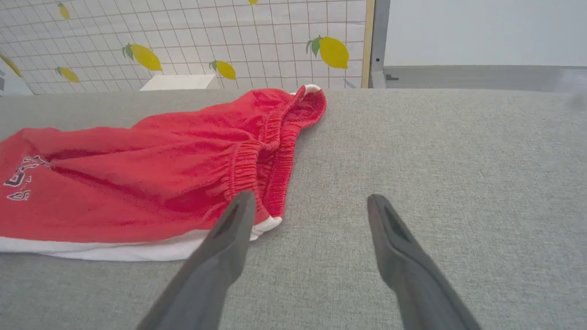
Query: Camera distance of the lemon-patterned tiled wall at (x=191, y=19)?
1: 144.7 centimeters
2: 81.5 centimeters
Result: 2
Query: Can you tell if point (x=167, y=108) is closer to the camera than point (x=389, y=70)?
1: No
2: Yes
Result: 2
Query: Taking point (x=494, y=152) as the closer one, how much farther is point (x=397, y=24)?
1: 642.7 centimeters
2: 66.2 centimeters
3: 301.3 centimeters
4: 141.2 centimeters
Result: 2
